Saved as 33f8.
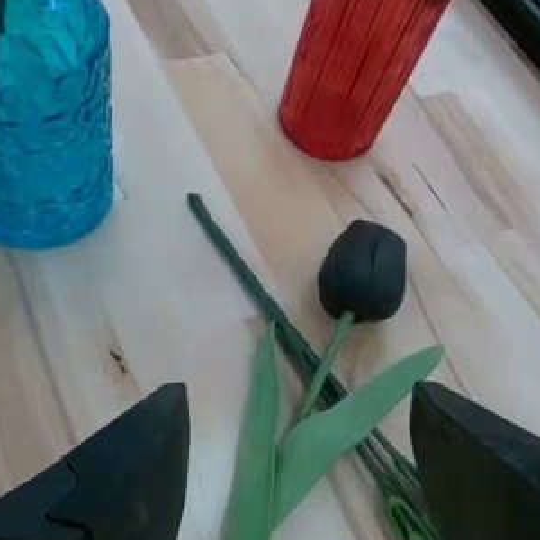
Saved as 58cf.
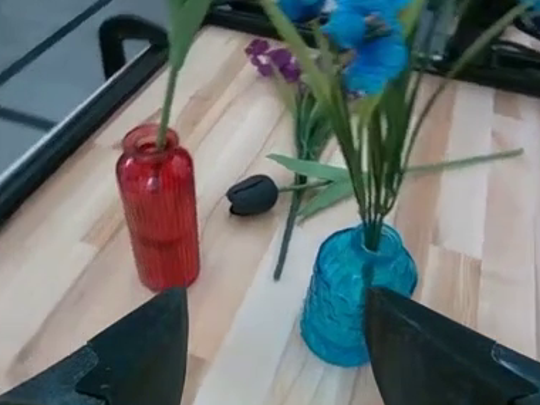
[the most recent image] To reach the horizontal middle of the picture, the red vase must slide right.
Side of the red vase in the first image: right.
